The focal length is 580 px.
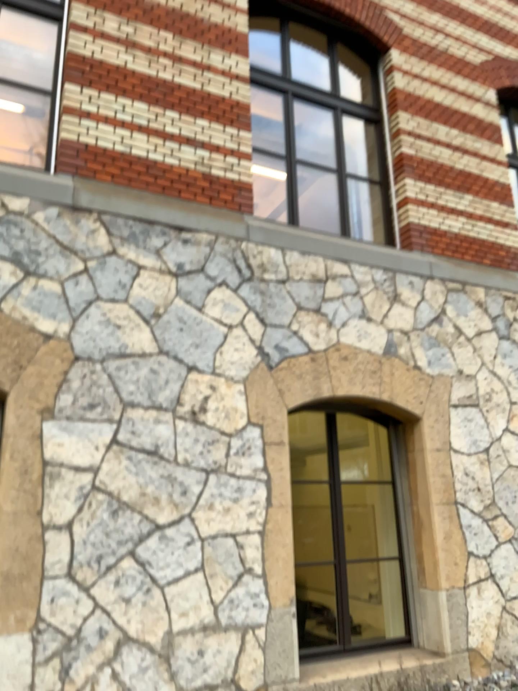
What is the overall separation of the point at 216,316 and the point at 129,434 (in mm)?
1097

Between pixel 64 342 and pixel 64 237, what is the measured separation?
74 cm

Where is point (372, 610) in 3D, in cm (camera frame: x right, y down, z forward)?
(95, 225, 477)

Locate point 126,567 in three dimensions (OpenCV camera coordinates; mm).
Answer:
(-811, 1414, 3568)

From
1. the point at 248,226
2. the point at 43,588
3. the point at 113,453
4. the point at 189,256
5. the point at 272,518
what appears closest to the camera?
the point at 43,588

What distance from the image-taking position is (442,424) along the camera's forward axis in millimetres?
4945

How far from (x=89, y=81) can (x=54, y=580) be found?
362 cm

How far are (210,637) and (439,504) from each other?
2.14m

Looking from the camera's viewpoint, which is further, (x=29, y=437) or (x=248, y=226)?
(x=248, y=226)

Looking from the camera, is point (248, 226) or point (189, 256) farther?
point (248, 226)

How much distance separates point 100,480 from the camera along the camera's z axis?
362cm

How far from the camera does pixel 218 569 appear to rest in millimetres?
3822

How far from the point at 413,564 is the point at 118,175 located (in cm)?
394

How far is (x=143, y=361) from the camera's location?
397 cm

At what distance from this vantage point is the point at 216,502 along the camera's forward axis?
394cm

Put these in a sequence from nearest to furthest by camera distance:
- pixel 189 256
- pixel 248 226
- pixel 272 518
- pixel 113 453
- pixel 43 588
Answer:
pixel 43 588 < pixel 113 453 < pixel 272 518 < pixel 189 256 < pixel 248 226

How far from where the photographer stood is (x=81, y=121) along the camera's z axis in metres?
4.44

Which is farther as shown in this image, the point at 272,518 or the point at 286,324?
the point at 286,324

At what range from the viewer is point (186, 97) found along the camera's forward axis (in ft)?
15.9

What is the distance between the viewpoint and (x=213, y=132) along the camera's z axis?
4895mm

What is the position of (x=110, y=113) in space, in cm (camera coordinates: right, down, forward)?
(-116, -176, 453)

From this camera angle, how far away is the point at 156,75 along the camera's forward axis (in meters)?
4.78

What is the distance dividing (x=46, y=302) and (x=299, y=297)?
6.46 feet
